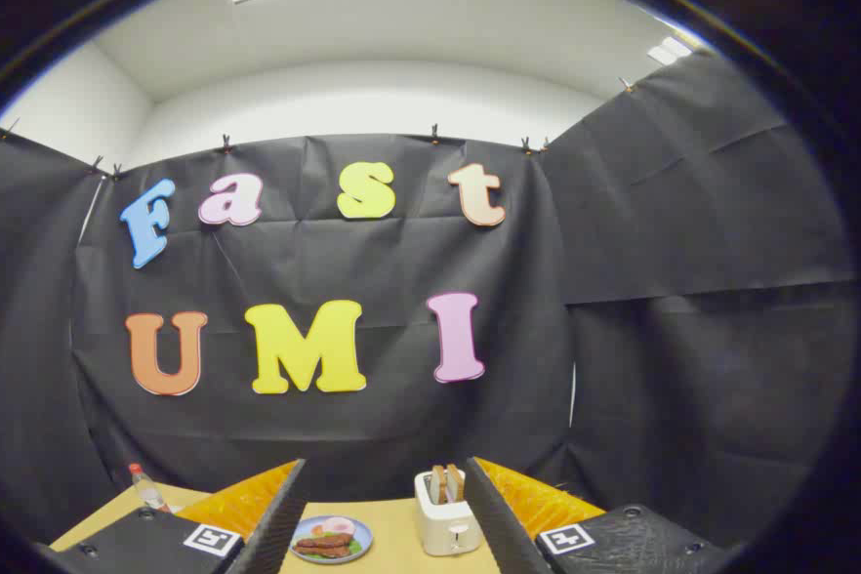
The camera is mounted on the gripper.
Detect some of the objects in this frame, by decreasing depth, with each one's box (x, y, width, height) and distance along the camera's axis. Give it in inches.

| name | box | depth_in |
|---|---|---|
| orange letter | [447, 163, 59, 63] | 39.4 |
| yellow letter | [338, 162, 57, 57] | 38.2 |
| pink letter | [427, 293, 58, 90] | 37.3 |
| yellow letter | [244, 300, 122, 93] | 36.2 |
| pink letter | [198, 173, 65, 53] | 35.9 |
| blue letter | [120, 179, 55, 90] | 33.8 |
| orange letter | [125, 311, 83, 84] | 32.4 |
| white toaster | [414, 472, 67, 84] | 18.5 |

